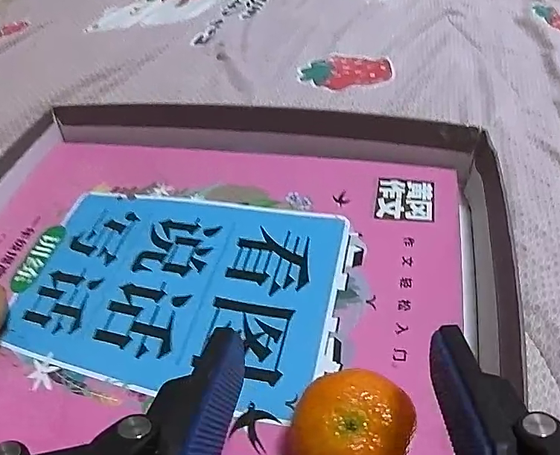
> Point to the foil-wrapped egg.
I can't tell, because I don't see any foil-wrapped egg.
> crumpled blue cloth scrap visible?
No.
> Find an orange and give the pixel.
(353,427)
